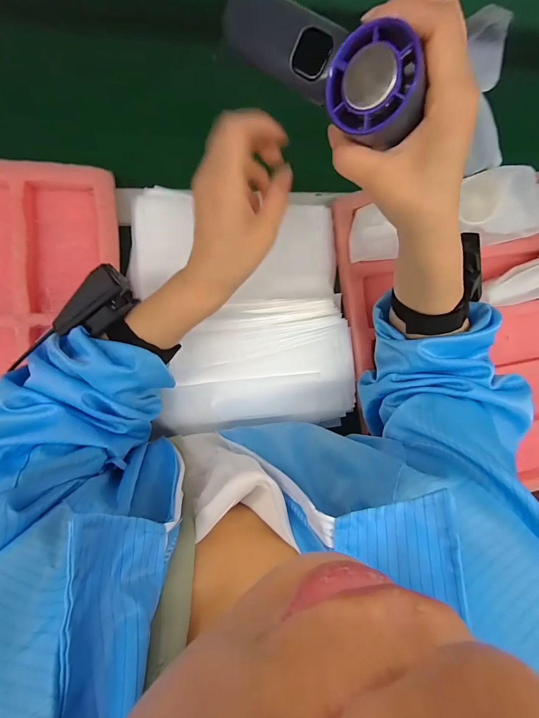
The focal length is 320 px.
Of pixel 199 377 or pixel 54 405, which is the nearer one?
pixel 54 405

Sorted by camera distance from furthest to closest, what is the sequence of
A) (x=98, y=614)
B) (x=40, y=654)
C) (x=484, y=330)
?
1. (x=484, y=330)
2. (x=98, y=614)
3. (x=40, y=654)

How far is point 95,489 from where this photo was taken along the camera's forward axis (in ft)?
0.76

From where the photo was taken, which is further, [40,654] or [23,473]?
[23,473]

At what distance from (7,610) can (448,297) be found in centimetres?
34.9

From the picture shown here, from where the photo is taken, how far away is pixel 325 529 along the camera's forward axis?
0.20 m

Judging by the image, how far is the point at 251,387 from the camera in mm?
412

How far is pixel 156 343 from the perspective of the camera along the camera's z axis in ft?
0.97

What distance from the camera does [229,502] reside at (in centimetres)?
23.1

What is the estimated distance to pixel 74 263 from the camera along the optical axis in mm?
375

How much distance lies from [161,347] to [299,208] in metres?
0.25

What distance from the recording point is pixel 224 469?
0.26 metres

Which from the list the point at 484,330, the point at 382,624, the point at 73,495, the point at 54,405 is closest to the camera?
the point at 382,624

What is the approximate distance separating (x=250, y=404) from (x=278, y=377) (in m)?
0.05

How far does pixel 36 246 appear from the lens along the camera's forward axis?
357 mm

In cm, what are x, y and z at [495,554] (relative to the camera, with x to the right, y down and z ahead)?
(12.3, 10.6, 17.7)

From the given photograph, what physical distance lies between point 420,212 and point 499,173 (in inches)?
9.59

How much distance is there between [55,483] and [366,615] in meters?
0.23

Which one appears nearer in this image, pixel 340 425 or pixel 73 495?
pixel 73 495

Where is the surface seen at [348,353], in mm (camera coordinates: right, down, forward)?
(103, -7, 424)

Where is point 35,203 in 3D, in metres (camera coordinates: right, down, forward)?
(-0.253, -0.169, 0.351)

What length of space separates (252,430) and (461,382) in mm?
218

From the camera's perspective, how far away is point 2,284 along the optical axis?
0.36m
